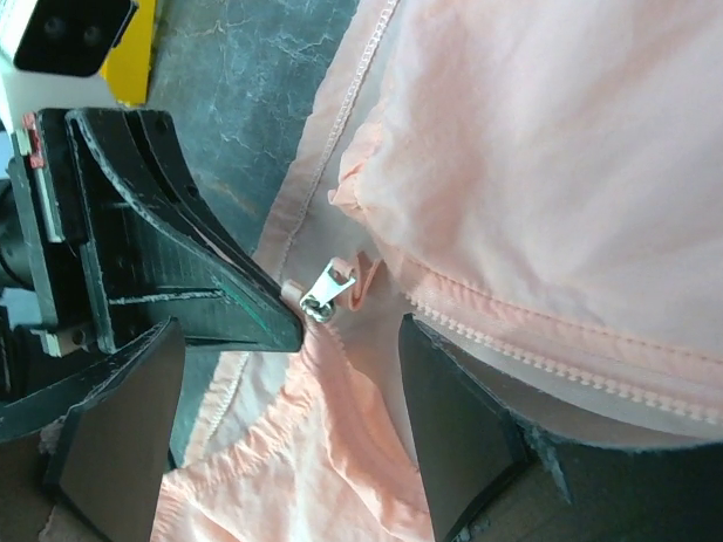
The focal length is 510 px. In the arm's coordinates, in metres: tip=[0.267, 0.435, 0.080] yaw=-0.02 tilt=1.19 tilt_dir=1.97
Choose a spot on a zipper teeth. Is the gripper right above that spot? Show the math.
Zipper teeth: pixel (632, 393)
Spot straight below the gripper: (418, 330)
Error right in the image ≈ 0.071 m
Error up in the image ≈ -0.019 m
Image right, in the arm's axes = (cos(yaw), sin(yaw)) = (cos(-0.02), sin(-0.02)) = (1.000, -0.020)
Image up, in the arm's axes = (-sin(yaw), cos(yaw)) = (0.020, 1.000)
Move = error right × image right + error up × image up = 0.071 × (1.000, -0.020) + (-0.019) × (0.020, 1.000) = (0.071, -0.020) m
Target = tip + move = (0.267, 0.435) + (0.071, -0.020) = (0.338, 0.415) m
Distance to move = √(0.071² + (-0.020)²) = 0.074 m
Lined up (within 0.02 m)? 0.074 ≥ 0.02, so no
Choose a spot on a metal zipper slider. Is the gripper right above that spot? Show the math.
Metal zipper slider: pixel (318, 303)
Spot straight below the gripper: (418, 330)
Error right in the image ≈ -0.030 m
Error up in the image ≈ 0.010 m
Image right, in the arm's axes = (cos(yaw), sin(yaw)) = (cos(-0.02), sin(-0.02)) = (1.000, -0.020)
Image up, in the arm's axes = (-sin(yaw), cos(yaw)) = (0.020, 1.000)
Move = error right × image right + error up × image up = -0.030 × (1.000, -0.020) + 0.010 × (0.020, 1.000) = (-0.030, 0.011) m
Target = tip + move = (0.267, 0.435) + (-0.030, 0.011) = (0.237, 0.446) m
Distance to move = √((-0.030)² + 0.011²) = 0.032 m
Lined up (within 0.02 m)? 0.032 ≥ 0.02, so no
